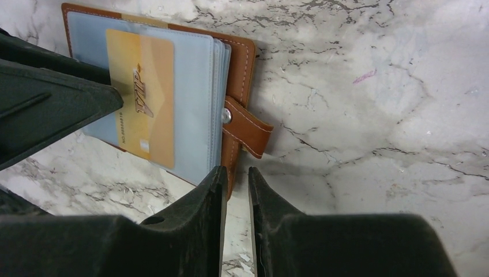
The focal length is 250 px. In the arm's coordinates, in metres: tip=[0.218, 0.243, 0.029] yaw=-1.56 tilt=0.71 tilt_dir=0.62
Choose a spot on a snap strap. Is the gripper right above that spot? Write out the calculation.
Snap strap: at (248, 133)
Spot straight below the gripper: (248, 162)
Error right in the picture ≈ 0.007 m
Error up in the picture ≈ 0.025 m
Picture right, in the arm's axes = (cos(yaw), sin(yaw)) = (cos(-1.56), sin(-1.56)) = (0.011, -1.000)
Picture up, in the arm's axes = (-sin(yaw), cos(yaw)) = (1.000, 0.011)
Move = error right × picture right + error up × picture up = 0.007 × (0.011, -1.000) + 0.025 × (1.000, 0.011) = (0.025, -0.007) m
New position = tip + move = (0.218, 0.243) + (0.025, -0.007) = (0.243, 0.236) m
Distance to move = √(0.025² + (-0.007)²) = 0.026 m
Lined up (within 0.02 m)? 0.026 ≥ 0.02, so no
